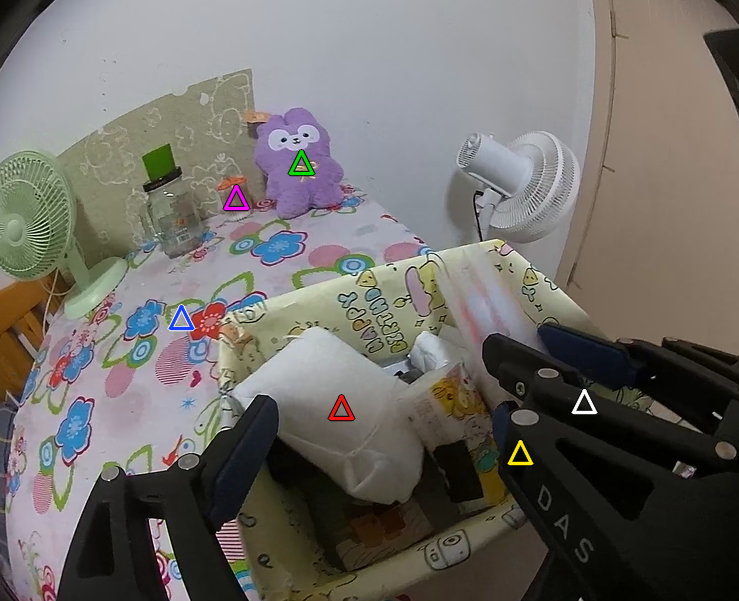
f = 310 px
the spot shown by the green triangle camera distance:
47 cm
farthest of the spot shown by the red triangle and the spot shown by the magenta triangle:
the spot shown by the magenta triangle
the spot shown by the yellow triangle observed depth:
6 cm
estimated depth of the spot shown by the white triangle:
6 cm
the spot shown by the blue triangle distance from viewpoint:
32 cm
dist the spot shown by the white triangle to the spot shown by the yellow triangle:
2 cm
